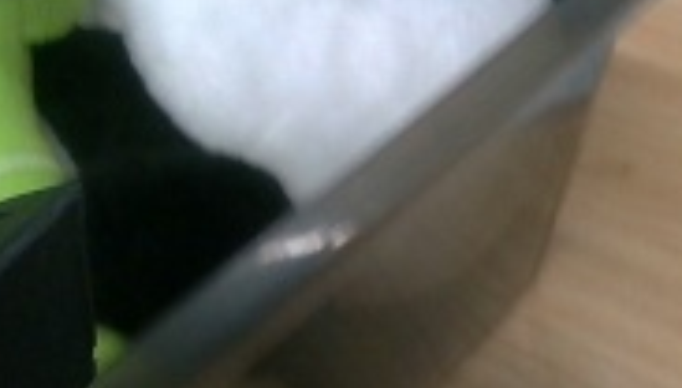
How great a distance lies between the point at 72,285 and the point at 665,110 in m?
0.267

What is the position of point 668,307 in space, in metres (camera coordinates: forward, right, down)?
(0.248, 0.100, 0.035)

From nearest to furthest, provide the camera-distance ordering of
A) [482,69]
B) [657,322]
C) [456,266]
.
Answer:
[482,69] → [456,266] → [657,322]

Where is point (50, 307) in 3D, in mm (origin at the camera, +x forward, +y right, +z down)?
(81, -29, 11)

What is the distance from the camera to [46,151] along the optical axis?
14.2cm

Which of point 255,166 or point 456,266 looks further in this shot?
point 456,266

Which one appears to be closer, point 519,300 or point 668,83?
point 519,300

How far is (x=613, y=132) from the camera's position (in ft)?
0.978

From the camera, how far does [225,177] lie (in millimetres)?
150

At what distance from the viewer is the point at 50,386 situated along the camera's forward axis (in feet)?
0.266

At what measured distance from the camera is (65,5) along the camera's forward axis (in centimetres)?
16.3

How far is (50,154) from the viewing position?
14.2 centimetres

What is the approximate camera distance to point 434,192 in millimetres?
127

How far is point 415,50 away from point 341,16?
16 mm

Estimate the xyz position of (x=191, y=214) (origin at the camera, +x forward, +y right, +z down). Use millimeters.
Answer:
(146, -27, 4)

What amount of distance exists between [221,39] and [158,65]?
0.013m

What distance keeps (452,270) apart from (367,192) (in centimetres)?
7.5

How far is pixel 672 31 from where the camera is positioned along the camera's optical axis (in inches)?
13.04

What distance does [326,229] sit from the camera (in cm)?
12.0

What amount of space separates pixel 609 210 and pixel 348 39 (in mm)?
152

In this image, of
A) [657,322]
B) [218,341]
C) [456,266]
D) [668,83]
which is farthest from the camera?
[668,83]

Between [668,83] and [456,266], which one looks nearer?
[456,266]

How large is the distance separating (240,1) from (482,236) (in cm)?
8.2
